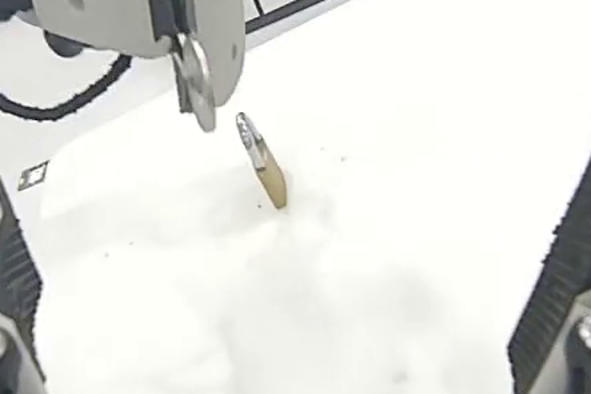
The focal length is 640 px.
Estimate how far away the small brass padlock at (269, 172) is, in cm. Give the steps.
Actual size ≈ 7.0 cm
Edges: (236, 116), (287, 203)
Size in pixels = √((287 - 236)² + (203 - 116)²) = 101 px
Distance = focal length · actual size / size in pixels = 640 · 7.0 / 101 = 44.4 cm
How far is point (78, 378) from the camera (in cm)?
39.8
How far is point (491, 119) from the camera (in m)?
0.42
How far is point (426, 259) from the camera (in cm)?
35.1
